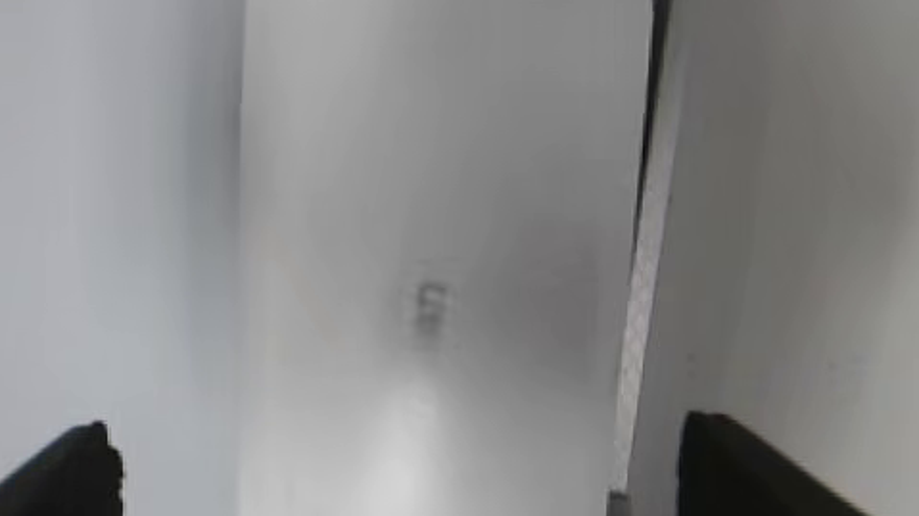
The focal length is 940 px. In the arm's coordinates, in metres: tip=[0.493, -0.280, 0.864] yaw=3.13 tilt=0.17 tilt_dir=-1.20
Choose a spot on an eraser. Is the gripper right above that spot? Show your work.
Eraser: pixel (438, 300)
Spot straight below the gripper: (404, 376)
Error right in the image ≈ 0.006 m
Error up in the image ≈ 0.013 m
Image right, in the arm's axes = (cos(yaw), sin(yaw)) = (cos(3.13), sin(3.13)) = (-1.000, 0.012)
Image up, in the arm's axes = (-sin(yaw), cos(yaw)) = (-0.012, -1.000)
Move = error right · image right + error up · image up = 0.006 · (-1.000, 0.012) + 0.013 · (-0.012, -1.000) = (-0.006, -0.013) m
Goal = tip + move = (0.493, -0.280) + (-0.006, -0.013) = (0.487, -0.293) m
Length of the move = √((-0.006)² + (-0.013)²) = 0.014 m
Lined up (within 0.02 m)? 0.014 < 0.02, so yes
